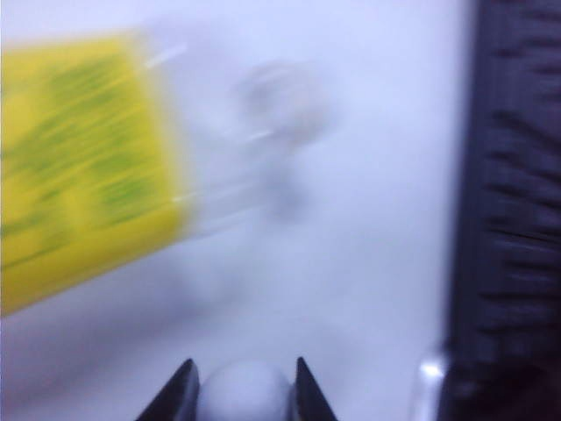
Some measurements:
Seen from the wrist camera, the keyboard at (513, 220) is offset from the fingertips by 14.1 cm right.
Along the tool axis, the keyboard at (513, 220) sits beyond the tool tip by 14.0 cm.
